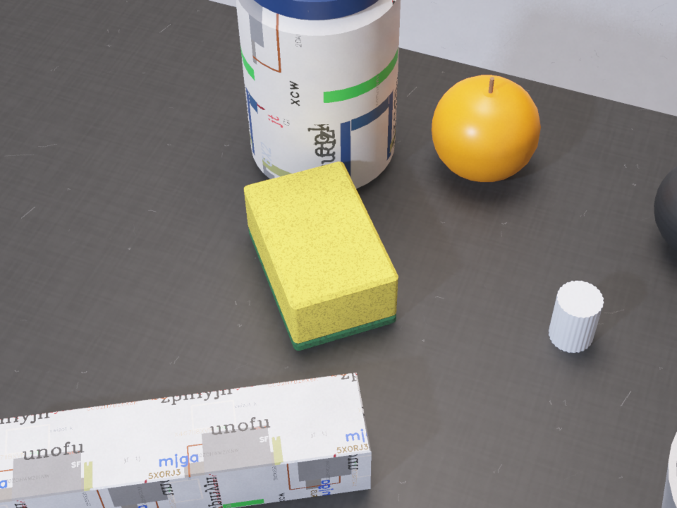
| the cap at (575, 316) distance to camera | 55.8 centimetres |
| the sponge at (321, 255) distance from lens | 57.3 centimetres |
| the surface at (366, 236)-the surface at (92, 160) closer to camera | the surface at (366, 236) |
| the surface at (21, 425) depth | 51.5 centimetres |
| the surface at (72, 280)/the surface at (261, 503) farther from lens | the surface at (72, 280) |
| the surface at (92, 160) → the cap at (575, 316) length | 30.4 centimetres |
| the surface at (9, 171) depth (from camera) | 66.8 centimetres |
| the surface at (403, 109) distance from viewpoint | 69.7 centimetres |
